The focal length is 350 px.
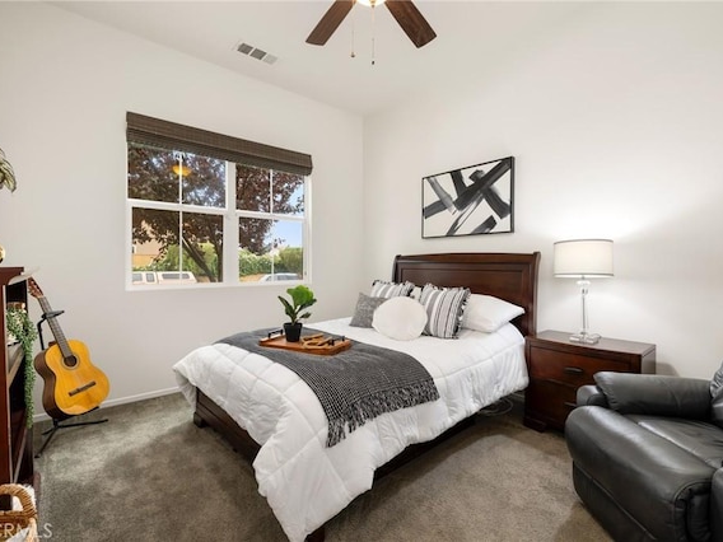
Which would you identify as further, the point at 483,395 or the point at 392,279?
the point at 392,279

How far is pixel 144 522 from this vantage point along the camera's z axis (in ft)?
5.14

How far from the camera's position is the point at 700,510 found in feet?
3.83

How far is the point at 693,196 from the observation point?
90.3 inches

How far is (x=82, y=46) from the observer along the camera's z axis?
8.67 ft

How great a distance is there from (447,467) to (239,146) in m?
3.19

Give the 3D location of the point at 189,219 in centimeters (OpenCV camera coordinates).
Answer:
(-163, -48, 326)

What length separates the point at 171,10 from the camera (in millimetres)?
2578

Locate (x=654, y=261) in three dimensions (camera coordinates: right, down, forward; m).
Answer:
(1.96, -0.06, 2.43)

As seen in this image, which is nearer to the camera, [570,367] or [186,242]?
[570,367]

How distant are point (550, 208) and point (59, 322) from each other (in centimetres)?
395

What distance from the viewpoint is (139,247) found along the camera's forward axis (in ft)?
9.90

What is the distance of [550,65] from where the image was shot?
9.53 ft

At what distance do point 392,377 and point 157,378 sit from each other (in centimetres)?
232

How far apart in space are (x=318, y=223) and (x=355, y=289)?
98 cm

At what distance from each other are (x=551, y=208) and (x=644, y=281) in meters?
0.83

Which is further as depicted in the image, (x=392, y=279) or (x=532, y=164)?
(x=392, y=279)

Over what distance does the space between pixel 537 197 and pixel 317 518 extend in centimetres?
280

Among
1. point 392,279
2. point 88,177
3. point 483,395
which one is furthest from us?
point 392,279

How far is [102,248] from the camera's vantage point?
275cm

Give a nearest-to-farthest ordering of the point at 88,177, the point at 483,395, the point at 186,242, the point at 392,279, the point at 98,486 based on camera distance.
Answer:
1. the point at 98,486
2. the point at 483,395
3. the point at 88,177
4. the point at 186,242
5. the point at 392,279

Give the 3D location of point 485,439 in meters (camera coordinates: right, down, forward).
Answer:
(0.83, 1.14, 2.40)

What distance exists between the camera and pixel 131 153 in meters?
2.95
